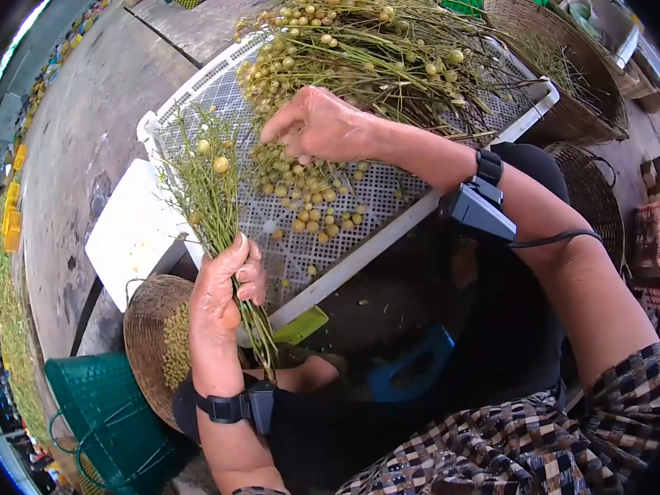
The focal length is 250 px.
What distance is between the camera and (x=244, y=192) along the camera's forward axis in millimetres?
434

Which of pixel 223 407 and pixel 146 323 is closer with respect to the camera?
pixel 223 407

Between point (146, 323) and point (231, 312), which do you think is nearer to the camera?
point (231, 312)

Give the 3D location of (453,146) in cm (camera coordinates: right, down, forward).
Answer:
(10.7, -8.7, 18.8)

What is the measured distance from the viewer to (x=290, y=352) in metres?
0.664

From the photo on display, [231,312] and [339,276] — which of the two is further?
[339,276]

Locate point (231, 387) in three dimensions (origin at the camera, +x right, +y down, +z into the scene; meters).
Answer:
(-0.114, 0.164, 0.247)

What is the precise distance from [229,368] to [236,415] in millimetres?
61

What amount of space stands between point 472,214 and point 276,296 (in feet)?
1.063

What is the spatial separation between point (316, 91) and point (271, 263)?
28.3 cm

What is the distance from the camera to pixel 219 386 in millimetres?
237

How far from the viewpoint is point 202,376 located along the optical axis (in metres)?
0.237

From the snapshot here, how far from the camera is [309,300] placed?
35.8cm

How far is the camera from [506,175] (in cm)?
17.6

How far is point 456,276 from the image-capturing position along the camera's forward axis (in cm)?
59.1

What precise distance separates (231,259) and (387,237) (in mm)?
212

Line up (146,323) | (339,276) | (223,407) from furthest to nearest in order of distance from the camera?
1. (146,323)
2. (339,276)
3. (223,407)

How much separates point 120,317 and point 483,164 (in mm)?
1025

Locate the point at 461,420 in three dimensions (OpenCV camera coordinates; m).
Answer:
(0.142, 0.185, 0.199)

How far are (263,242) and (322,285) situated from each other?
136mm

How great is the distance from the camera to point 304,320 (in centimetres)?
71.1

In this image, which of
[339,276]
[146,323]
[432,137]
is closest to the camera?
[432,137]

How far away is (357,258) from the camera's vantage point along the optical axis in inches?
14.10
